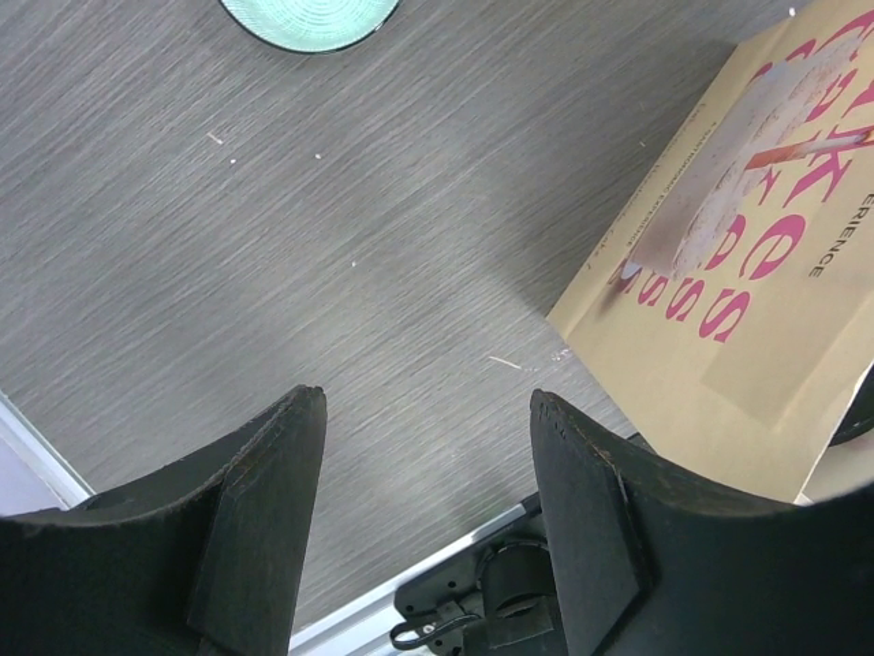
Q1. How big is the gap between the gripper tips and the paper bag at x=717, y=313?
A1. 9.4cm

